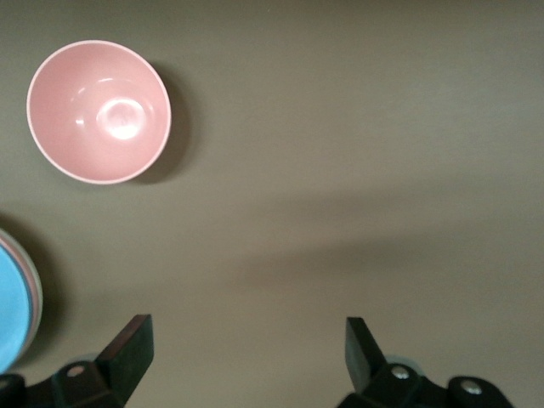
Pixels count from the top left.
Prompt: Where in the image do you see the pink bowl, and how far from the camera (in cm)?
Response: (x=99, y=111), 35.4 cm

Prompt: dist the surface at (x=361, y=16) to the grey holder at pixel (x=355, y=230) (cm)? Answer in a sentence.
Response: This photo doesn't show any grey holder.

